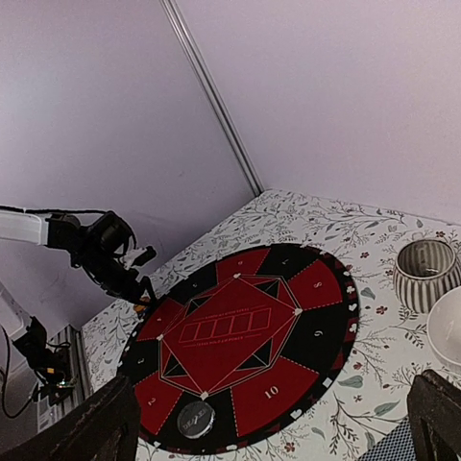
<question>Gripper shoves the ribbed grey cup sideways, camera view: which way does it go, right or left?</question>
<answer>Right</answer>
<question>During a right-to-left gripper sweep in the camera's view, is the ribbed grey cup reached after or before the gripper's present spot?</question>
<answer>Before</answer>
